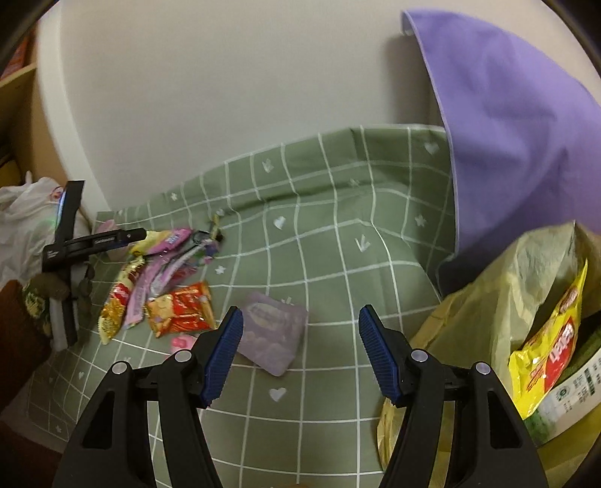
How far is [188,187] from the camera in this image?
0.330 meters

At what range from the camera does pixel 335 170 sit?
0.833 feet

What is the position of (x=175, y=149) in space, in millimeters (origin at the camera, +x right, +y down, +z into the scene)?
(-198, -162, 303)

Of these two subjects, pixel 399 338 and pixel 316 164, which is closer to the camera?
pixel 399 338

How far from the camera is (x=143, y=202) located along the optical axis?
1.236ft

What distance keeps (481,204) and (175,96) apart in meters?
0.403

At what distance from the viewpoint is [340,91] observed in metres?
0.233

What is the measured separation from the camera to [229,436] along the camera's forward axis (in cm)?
14.9

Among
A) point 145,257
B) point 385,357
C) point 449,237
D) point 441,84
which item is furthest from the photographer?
point 145,257

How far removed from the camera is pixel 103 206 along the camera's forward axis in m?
0.375

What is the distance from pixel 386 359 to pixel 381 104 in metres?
0.286

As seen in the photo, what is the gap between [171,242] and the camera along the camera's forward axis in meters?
0.315

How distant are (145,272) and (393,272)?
34.0 centimetres

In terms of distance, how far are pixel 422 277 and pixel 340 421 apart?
0.513 ft

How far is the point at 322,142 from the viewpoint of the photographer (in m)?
0.232

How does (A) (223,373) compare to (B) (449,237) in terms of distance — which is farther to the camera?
(B) (449,237)

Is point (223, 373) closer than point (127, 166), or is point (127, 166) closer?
point (223, 373)

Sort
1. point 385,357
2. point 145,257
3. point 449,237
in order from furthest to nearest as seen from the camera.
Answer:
point 145,257
point 449,237
point 385,357

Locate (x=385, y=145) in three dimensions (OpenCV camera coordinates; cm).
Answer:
(8.9, -11.2, 21.4)

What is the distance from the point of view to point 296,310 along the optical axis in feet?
0.791

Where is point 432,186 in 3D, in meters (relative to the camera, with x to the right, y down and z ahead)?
(0.149, -0.074, 0.226)

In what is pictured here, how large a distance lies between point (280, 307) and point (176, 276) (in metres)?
0.163

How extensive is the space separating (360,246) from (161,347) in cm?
25.0
